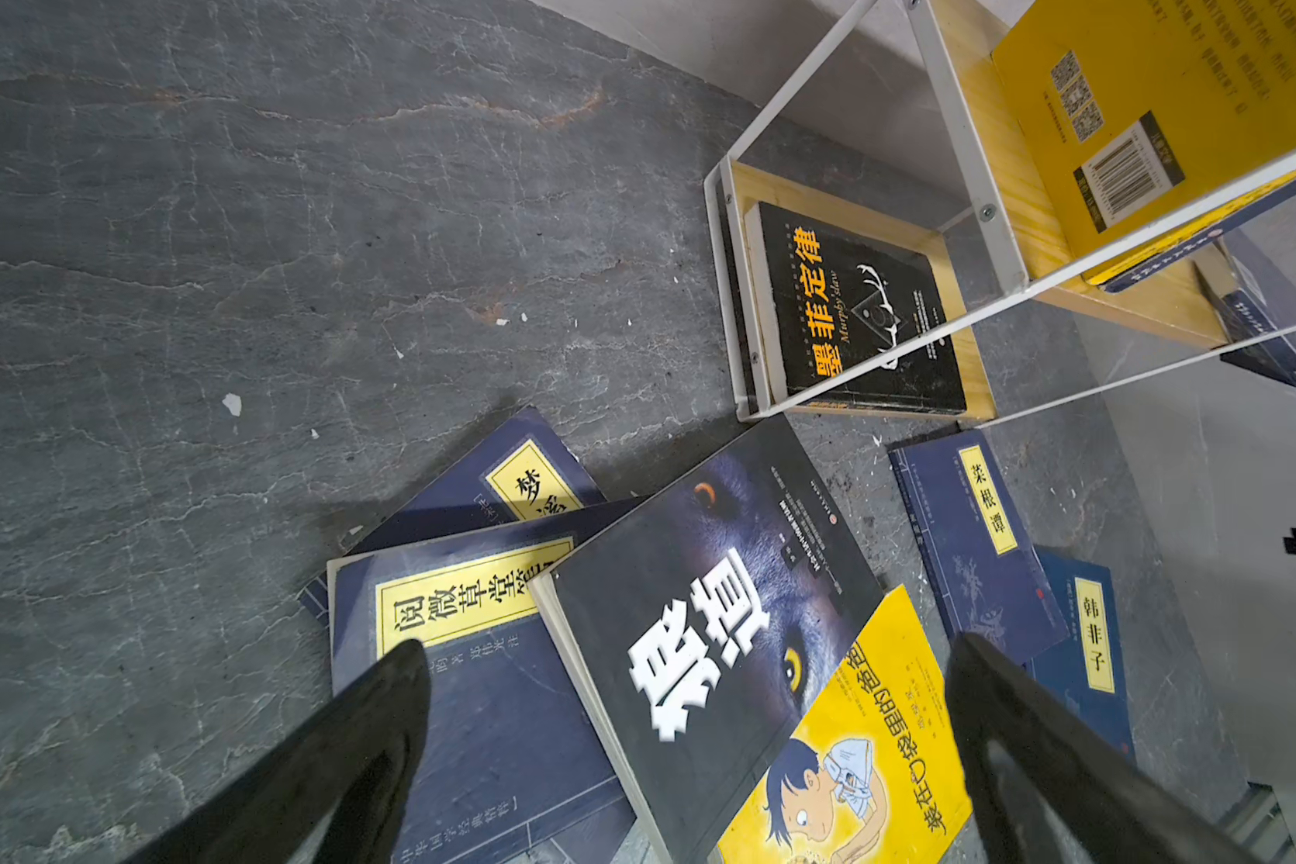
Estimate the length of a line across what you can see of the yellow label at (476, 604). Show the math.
Real size ≈ 3.0 cm
Edge pixels: (466, 562), (483, 630)
Size in pixels = √((483 − 466)² + (630 − 562)²) = 70 px
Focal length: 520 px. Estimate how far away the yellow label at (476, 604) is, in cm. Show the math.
Depth = focal length × real size / size in pixels = 520 × 3.0 / 70 = 22.3 cm
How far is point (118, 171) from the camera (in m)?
0.243
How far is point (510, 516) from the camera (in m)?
0.272
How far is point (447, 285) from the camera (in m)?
0.306
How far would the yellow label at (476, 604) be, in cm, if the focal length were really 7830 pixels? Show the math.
Depth = focal length × real size / size in pixels = 7830 × 3.0 / 70 = 335.6 cm
